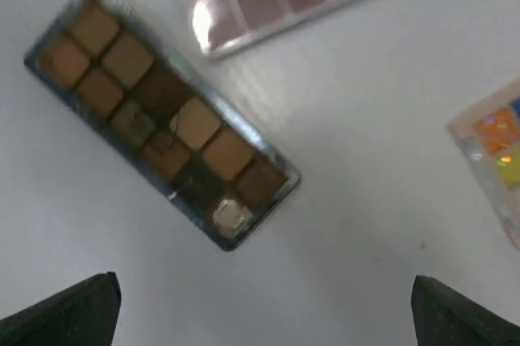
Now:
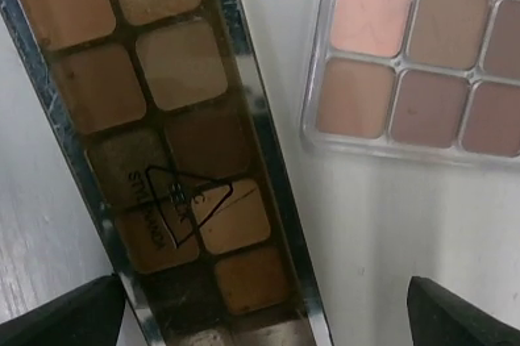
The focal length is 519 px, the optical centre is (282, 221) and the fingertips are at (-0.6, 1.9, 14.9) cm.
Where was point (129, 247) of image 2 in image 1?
[155, 169]
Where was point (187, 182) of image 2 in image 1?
[162, 115]
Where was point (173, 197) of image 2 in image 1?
[159, 128]
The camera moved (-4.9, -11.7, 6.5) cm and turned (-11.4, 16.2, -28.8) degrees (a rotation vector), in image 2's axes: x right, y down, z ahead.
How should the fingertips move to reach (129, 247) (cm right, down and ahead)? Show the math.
Same point in image 1: (155, 169)
Lens distortion: small
Corrected for the turn = (155, 169) rotated by (11.4, -16.2, 28.8) degrees = (56, -53)
Shift in y = -53 − 247 = -300 px
Pixels from centre = -53 − 221 = -274 px
Depth = (focal length × move down − pixels from centre × move ahead) ÷ shift = (519 × (-11.7) − (-274) × 6.5) ÷ (-300) = (-6072.3 − (-1781)) ÷ (-300) = -4291.3 ÷ (-300) = 14.3 cm
Right of the camera = (x − centre x) × depth ÷ focal length = (129 − 282) × 14.3 ÷ 519 = -4.2 cm
Down from the camera = (y − centre y) × depth ÷ focal length = (247 − 221) × 14.3 ÷ 519 = 0.7 cm
Offset = (right, down, depth) − fingertips = (-4.2, 0.7, 14.3) − (-0.6, 1.9, 14.9) = (-3.6, -1.2, -0.6) cm
Between the fingers? maybe
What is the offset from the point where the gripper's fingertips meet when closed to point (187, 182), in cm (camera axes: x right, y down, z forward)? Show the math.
Same point in image 1: (162, 115)
Lens distortion: small
Corrected for the turn = (162, 115) rotated by (11.4, -16.2, 28.8) degrees = (92, -107)
Shift in y = -107 − 182 = -289 px
Pixels from centre = -107 − 221 = -328 px
Depth = (focal length × move down − pixels from centre × move ahead) ÷ shift = (519 × (-11.7) − (-328) × 6.5) ÷ (-289) = (-6072.3 − (-2132)) ÷ (-289) = -3940.3 ÷ (-289) = 13.6 cm
Right of the camera = (x − centre x) × depth ÷ focal length = (187 − 282) × 13.6 ÷ 519 = -2.5 cm
Down from the camera = (y − centre y) × depth ÷ focal length = (182 − 221) × 13.6 ÷ 519 = -1.0 cm
Offset = (right, down, depth) − fingertips = (-2.5, -1.0, 13.6) − (-0.6, 1.9, 14.9) = (-1.9, -2.9, -1.3) cm
Between the fingers? no
